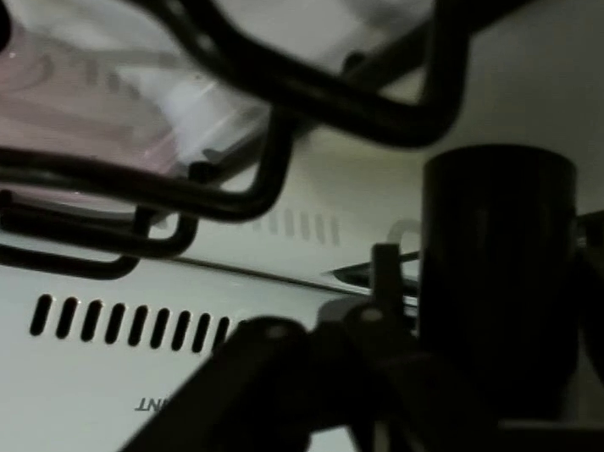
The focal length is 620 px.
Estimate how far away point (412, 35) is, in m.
0.116
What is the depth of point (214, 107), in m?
0.182
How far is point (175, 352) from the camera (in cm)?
31.7
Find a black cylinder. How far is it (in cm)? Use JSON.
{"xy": [495, 321], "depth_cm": 14.3}
